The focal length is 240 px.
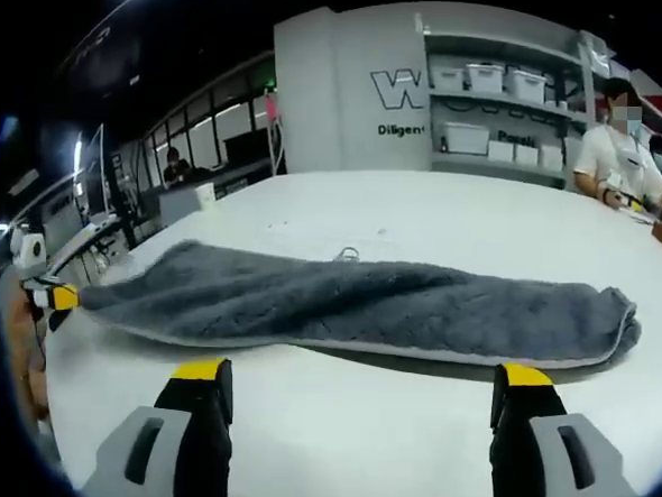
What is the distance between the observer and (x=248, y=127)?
3.380m

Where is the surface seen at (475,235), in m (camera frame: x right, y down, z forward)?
(0.240, -0.025, 0.346)

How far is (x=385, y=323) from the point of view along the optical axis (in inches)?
7.23

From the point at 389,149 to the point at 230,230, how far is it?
227.4 cm

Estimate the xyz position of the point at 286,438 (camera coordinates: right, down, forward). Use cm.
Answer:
(-3.5, 13.2, 12.6)

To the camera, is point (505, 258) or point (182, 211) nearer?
point (505, 258)

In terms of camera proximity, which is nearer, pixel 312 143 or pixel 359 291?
pixel 359 291

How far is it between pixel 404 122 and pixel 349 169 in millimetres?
826

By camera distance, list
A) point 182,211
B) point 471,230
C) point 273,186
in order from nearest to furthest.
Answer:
1. point 471,230
2. point 273,186
3. point 182,211

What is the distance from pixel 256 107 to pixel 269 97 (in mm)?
1184

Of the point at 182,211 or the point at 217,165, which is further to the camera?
the point at 217,165

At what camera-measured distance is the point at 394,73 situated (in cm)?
193.4

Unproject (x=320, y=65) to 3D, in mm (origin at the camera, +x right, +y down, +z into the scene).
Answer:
(-175, -1997, 2029)

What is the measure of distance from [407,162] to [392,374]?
8.293 ft

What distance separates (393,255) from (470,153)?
6.570 feet

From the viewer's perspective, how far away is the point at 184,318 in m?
0.219

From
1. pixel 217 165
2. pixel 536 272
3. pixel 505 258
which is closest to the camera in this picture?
pixel 536 272

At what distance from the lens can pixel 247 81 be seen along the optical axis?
2.980 meters

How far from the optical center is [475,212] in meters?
0.432

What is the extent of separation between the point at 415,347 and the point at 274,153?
9.195 ft

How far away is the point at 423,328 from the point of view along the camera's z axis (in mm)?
171

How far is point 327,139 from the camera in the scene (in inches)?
95.67

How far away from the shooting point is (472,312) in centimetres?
17.3
